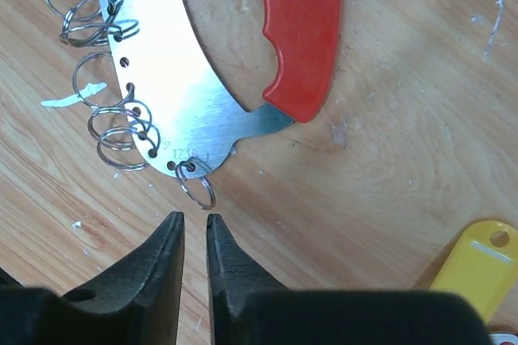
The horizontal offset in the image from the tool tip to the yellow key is 10.6 cm right.
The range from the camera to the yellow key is 14.4 cm.
